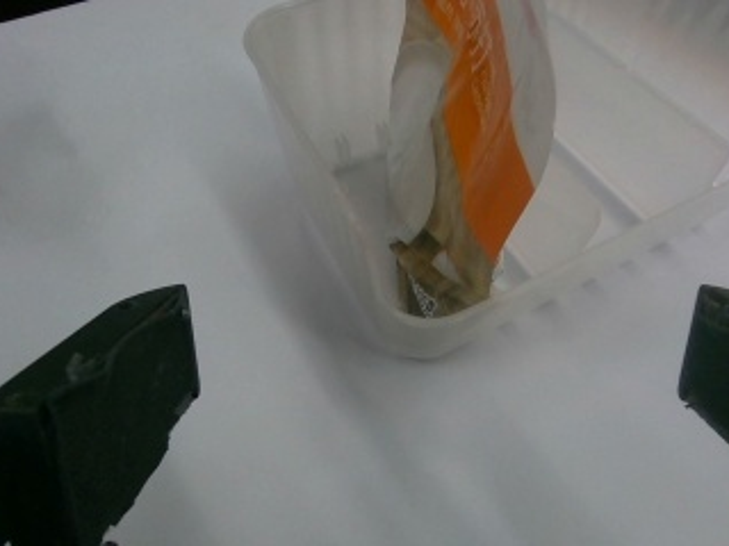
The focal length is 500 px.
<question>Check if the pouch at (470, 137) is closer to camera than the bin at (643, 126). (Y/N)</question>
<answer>Y</answer>
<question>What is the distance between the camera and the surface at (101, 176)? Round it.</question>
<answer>About 0.28 m</answer>
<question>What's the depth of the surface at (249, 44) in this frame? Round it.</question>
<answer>About 0.19 m</answer>
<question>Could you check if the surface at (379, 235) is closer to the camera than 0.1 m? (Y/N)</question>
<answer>N</answer>
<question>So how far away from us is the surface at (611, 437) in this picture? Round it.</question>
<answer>About 0.19 m</answer>
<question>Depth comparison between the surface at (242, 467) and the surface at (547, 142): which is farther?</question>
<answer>The surface at (242, 467)</answer>
